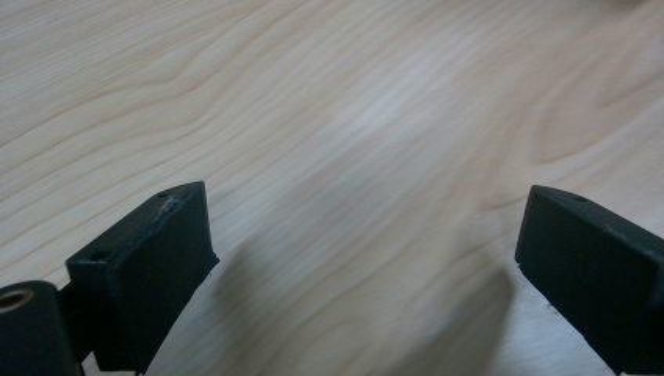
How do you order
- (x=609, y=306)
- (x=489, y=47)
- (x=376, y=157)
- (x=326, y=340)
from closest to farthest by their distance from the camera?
(x=609, y=306)
(x=326, y=340)
(x=376, y=157)
(x=489, y=47)

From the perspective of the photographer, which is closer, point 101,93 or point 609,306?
point 609,306

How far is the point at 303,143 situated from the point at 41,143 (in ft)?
0.327

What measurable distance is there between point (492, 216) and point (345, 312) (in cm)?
5.6

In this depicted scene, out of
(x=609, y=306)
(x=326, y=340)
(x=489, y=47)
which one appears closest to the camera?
(x=609, y=306)

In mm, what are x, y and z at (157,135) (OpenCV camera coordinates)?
(-66, -20, 127)

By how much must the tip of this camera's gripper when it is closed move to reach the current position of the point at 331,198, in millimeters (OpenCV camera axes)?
(-10, -4, 1)

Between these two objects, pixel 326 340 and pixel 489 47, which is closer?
pixel 326 340

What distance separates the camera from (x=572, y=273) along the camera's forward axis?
70mm

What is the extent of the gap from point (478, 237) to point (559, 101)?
0.220 feet

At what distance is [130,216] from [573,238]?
91 millimetres

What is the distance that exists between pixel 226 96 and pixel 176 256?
3.13 inches

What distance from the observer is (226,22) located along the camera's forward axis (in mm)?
153

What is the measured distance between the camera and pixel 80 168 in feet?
0.401

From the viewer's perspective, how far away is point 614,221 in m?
0.063

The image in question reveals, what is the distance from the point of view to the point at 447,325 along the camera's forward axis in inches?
3.78

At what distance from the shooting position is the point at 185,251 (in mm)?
78

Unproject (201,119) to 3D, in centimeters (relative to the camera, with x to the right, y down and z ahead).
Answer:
(-5.0, -2.6, 13.0)

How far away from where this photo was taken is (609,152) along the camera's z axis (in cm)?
11.8

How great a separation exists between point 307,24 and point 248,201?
0.087 meters

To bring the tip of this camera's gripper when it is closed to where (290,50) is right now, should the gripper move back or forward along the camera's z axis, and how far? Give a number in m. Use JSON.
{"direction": "forward", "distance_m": 0.031}

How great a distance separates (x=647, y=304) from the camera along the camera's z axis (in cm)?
5.7

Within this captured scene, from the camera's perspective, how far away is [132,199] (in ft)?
0.381

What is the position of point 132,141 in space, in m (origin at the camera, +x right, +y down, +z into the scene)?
(-0.075, -0.017, 0.127)

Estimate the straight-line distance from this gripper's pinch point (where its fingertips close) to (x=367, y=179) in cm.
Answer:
1.1

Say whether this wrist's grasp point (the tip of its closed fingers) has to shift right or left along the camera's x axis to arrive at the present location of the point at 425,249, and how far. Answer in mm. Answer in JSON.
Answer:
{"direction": "right", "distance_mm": 19}

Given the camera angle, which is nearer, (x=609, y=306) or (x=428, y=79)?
(x=609, y=306)
